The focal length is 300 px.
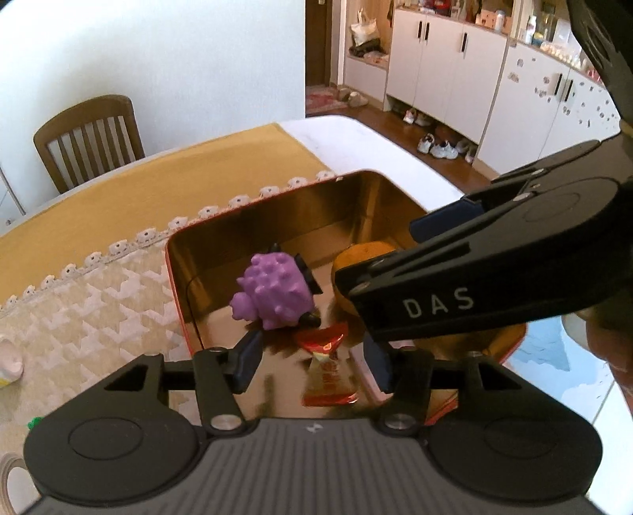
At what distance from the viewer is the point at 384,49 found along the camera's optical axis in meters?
2.186

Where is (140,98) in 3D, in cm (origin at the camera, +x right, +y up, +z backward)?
(-60.6, 58.1, -78.7)

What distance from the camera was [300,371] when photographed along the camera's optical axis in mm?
192

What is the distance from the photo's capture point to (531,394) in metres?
0.057

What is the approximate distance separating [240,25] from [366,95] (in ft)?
6.400

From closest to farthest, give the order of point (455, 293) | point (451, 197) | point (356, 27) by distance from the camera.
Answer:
point (455, 293), point (451, 197), point (356, 27)

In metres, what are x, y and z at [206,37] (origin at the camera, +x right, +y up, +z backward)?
(-0.369, 0.785, -0.750)

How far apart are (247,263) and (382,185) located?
0.131m

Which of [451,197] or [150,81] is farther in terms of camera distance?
[150,81]

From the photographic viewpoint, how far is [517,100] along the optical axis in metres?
1.227

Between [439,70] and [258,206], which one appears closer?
[258,206]

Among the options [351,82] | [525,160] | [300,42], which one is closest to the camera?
[300,42]

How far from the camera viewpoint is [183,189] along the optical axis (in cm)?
32.2

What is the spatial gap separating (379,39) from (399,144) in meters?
1.317

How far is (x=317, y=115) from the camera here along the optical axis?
7.417 feet

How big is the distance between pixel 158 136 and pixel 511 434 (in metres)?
1.199

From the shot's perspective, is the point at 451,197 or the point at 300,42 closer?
the point at 451,197

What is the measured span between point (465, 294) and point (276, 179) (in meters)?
0.300

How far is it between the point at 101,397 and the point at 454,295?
9.6 centimetres

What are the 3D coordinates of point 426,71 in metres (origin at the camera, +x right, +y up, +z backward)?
(0.829, 1.406, -1.711)

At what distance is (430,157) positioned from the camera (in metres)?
1.827

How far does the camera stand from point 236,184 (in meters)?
0.328

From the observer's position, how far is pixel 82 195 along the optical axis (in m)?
0.326
